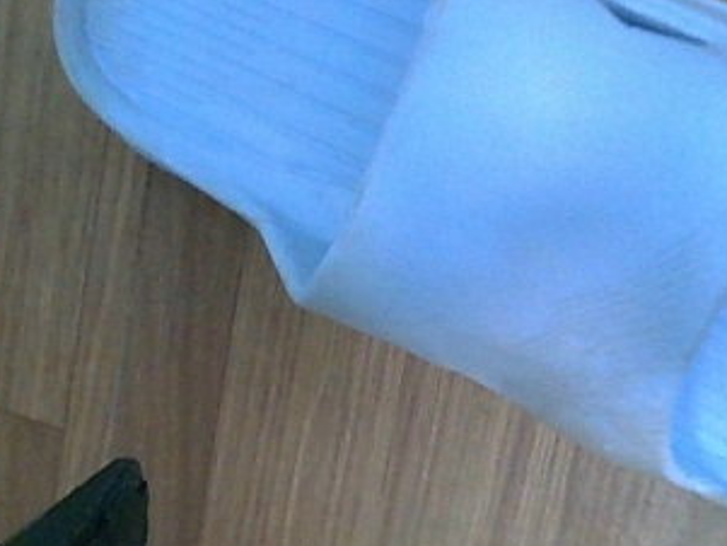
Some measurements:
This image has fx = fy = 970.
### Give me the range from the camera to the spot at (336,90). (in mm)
233 mm

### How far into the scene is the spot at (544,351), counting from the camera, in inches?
7.1 in

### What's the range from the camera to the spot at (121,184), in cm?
27.9 cm

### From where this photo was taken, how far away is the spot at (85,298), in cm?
28.6 cm

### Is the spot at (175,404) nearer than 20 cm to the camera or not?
nope

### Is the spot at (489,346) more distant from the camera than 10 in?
nope

